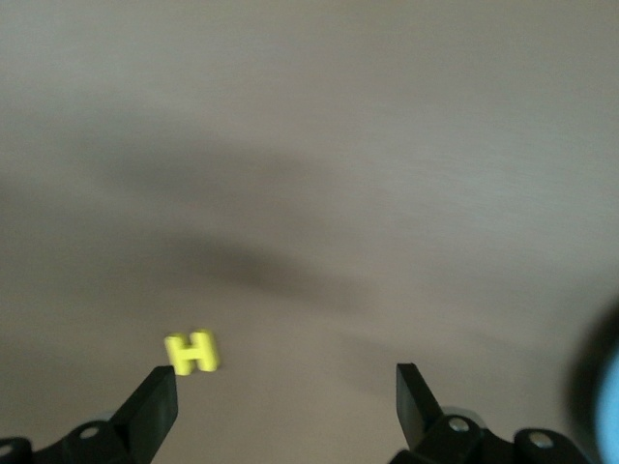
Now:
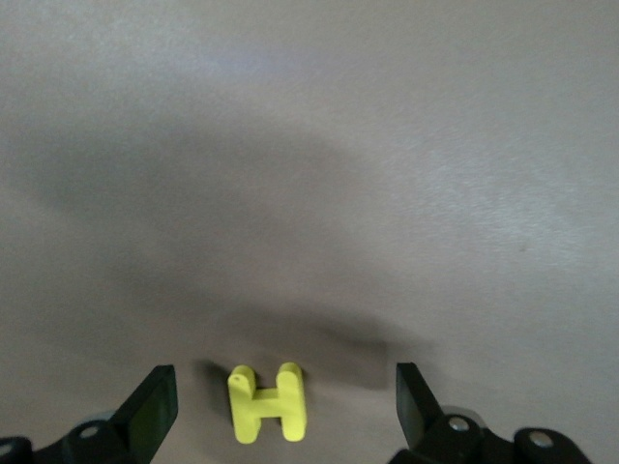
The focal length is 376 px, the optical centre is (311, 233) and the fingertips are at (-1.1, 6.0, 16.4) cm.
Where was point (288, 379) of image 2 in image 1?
[203, 337]
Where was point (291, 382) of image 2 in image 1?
[204, 338]
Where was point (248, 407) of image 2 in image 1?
[180, 354]
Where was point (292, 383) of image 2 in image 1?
[205, 339]
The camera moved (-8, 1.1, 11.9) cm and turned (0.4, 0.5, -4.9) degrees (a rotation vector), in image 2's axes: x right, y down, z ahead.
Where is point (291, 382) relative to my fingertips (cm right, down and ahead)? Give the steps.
In image 1: (204, 338)
Lens distortion: small
Without the rotation = (204, 338) rotated by (-0.4, -0.5, 4.9) degrees = (192, 331)
Shift in x = 192 - 291 = -99 px
Pixels from centre = 192 - 311 = -119 px
Depth = (focal length * move right - pixels from centre * move ahead) / shift = (376 * (-8) - (-119) * 11.9) / (-99) = (-3008 - (-1416.1)) / (-99) = -1591.9 / (-99) = 16.1 cm
Right of the camera = (x - centre x) * depth / focal length = (291 - 311) * 16.1 / 376 = -0.9 cm
Down from the camera = (y - centre y) * depth / focal length = (382 - 233) * 16.1 / 376 = 6.4 cm
From the fingertips = (right, down, depth) - fingertips = (-0.9, 6.4, 16.1) - (-1.1, 6.0, 16.4) = (0.2, 0.4, -0.3) cm
Would closing now pinch that exact spot? yes
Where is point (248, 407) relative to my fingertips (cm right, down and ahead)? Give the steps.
In image 1: (180, 354)
Lens distortion: small
Without the rotation = (180, 354) rotated by (-0.4, -0.5, 4.9) degrees = (166, 345)
Shift in x = 166 - 248 = -82 px
Pixels from centre = 166 - 311 = -145 px
Depth = (focal length * move right - pixels from centre * move ahead) / shift = (376 * (-8) - (-145) * 11.9) / (-82) = (-3008 - (-1725.5)) / (-82) = -1282.5 / (-82) = 15.6 cm
Right of the camera = (x - centre x) * depth / focal length = (248 - 311) * 15.6 / 376 = -2.6 cm
Down from the camera = (y - centre y) * depth / focal length = (407 - 233) * 15.6 / 376 = 7.2 cm
From the fingertips = (right, down, depth) - fingertips = (-2.6, 7.2, 15.6) - (-1.1, 6.0, 16.4) = (-1.5, 1.2, -0.8) cm
Would closing now pinch that exact spot? maybe
